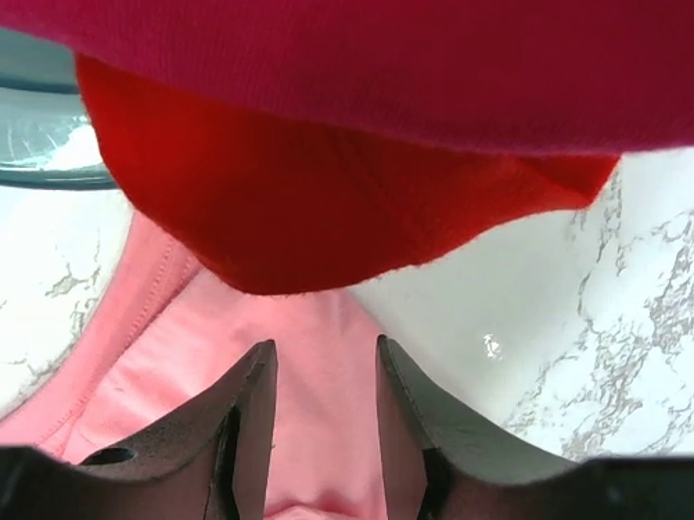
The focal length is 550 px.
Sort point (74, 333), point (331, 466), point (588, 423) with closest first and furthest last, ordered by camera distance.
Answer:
point (74, 333), point (331, 466), point (588, 423)

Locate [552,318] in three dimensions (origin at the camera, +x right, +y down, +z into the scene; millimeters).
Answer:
(81, 23, 217)

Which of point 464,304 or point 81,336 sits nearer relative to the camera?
point 81,336

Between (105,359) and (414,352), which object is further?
(414,352)

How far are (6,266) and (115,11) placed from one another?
14.4 centimetres

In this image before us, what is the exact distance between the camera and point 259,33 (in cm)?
5.4

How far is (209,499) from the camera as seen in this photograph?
0.07m

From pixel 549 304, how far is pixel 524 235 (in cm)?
3.2

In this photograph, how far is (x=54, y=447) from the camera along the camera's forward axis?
0.18 metres

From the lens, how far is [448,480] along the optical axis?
6.1 cm

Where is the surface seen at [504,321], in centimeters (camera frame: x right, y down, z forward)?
(6.2, 2.4, 21.3)

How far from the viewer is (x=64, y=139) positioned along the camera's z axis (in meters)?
0.09

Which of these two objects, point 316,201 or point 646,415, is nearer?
point 316,201

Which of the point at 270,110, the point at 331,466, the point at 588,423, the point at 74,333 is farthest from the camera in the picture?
the point at 588,423

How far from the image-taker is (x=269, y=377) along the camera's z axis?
0.13 m

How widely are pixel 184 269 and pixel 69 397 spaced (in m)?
0.06

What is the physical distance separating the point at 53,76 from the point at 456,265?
148mm

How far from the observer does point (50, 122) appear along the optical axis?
8.5 centimetres

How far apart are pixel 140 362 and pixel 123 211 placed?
0.165 ft

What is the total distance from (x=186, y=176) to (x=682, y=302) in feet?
0.74

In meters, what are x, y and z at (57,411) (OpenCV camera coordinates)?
(-0.101, 0.053, 0.183)

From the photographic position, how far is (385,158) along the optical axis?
0.08m

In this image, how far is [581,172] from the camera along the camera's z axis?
0.297ft
